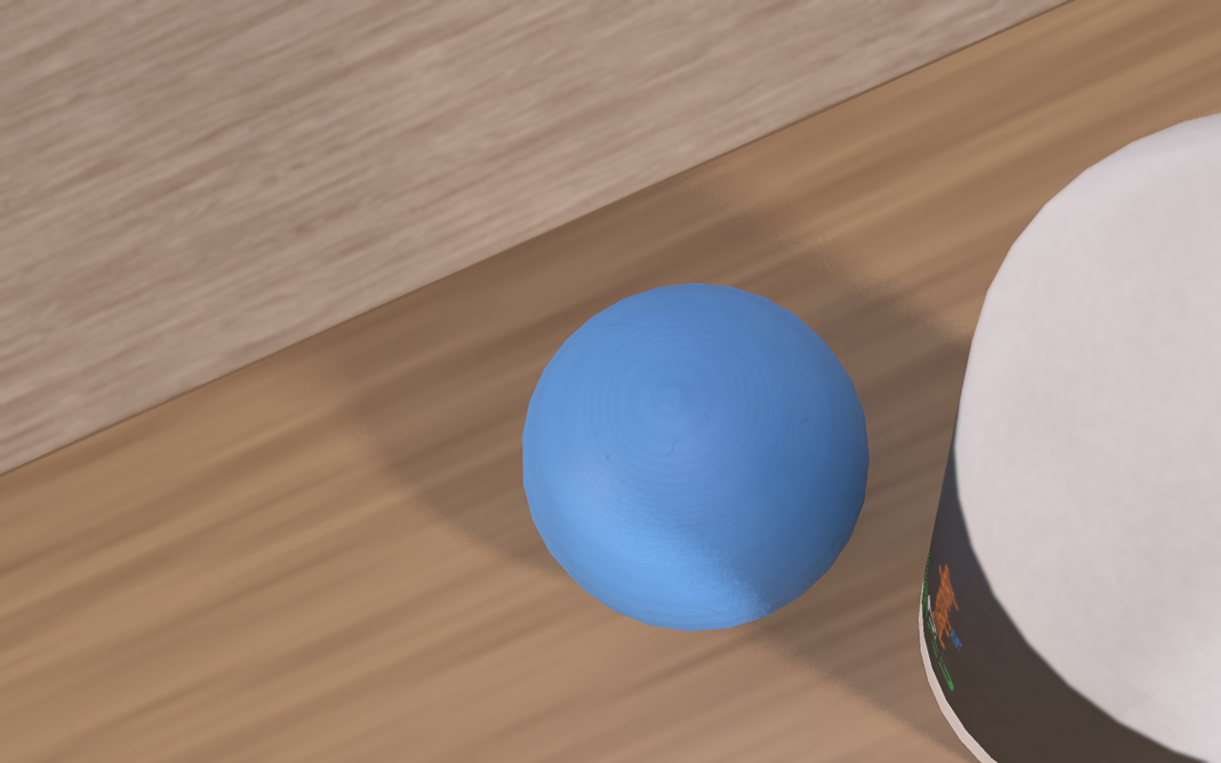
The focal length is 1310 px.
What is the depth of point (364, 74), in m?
1.423
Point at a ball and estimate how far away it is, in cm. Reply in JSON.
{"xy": [695, 457], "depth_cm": 18.8}
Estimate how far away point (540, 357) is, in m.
0.259
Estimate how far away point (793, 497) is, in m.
0.192
